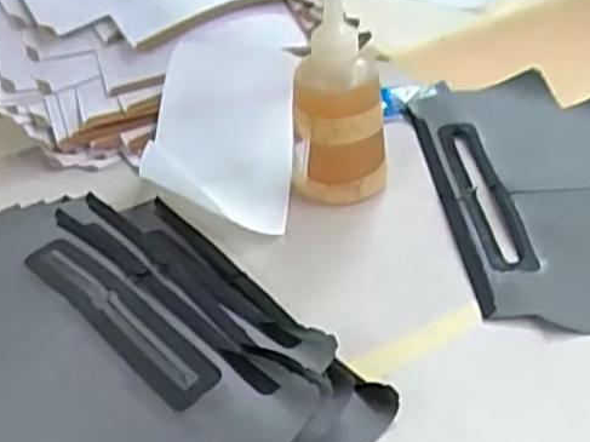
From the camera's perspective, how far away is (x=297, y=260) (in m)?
0.50

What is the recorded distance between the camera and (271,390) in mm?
370

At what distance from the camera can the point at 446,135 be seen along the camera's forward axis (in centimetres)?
59.9

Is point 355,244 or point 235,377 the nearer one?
point 235,377

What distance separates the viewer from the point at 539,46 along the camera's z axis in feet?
2.52

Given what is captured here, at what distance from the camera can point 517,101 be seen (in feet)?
2.06

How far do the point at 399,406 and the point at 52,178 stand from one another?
329mm

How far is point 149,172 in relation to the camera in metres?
0.57

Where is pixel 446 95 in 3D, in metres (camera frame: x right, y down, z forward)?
(0.124, -0.103, 0.648)

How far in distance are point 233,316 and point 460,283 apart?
135mm

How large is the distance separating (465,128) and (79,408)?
1.184ft

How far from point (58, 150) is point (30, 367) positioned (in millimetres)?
248

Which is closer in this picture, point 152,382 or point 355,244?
point 152,382

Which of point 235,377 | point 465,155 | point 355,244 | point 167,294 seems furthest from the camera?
point 465,155

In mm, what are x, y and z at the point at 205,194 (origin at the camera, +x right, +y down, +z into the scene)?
(-65, -19, 564)

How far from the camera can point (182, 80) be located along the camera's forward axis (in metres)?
0.61

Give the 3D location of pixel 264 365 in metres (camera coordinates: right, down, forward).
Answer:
(-0.015, 0.070, 0.379)

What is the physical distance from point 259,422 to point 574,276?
0.686 feet

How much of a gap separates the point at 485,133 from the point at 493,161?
49 mm

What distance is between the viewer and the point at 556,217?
49.7 centimetres

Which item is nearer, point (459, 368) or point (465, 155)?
point (459, 368)

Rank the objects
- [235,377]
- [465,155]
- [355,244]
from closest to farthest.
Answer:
[235,377]
[355,244]
[465,155]

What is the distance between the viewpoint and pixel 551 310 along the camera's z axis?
434 mm
